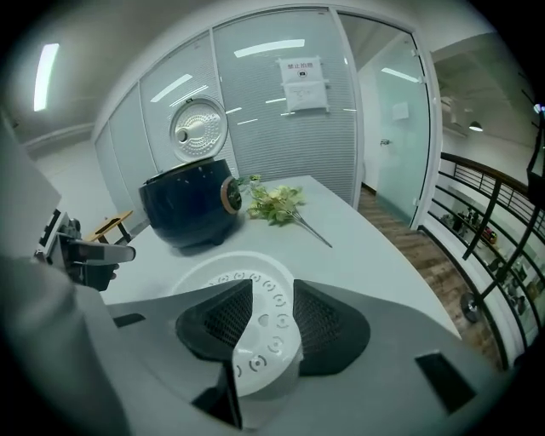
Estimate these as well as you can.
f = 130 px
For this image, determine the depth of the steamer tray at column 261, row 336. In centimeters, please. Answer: Roughly 13.8 centimeters from the viewpoint.
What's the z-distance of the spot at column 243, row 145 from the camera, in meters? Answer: It's about 1.005 meters away.
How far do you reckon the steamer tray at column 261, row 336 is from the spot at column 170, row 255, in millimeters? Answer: Around 348 millimeters.
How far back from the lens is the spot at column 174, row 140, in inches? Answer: The spot at column 174, row 140 sits about 15.6 inches away.
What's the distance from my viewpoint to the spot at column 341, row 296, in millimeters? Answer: Around 68 millimeters.
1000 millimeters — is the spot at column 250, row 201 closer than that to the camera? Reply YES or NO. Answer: YES
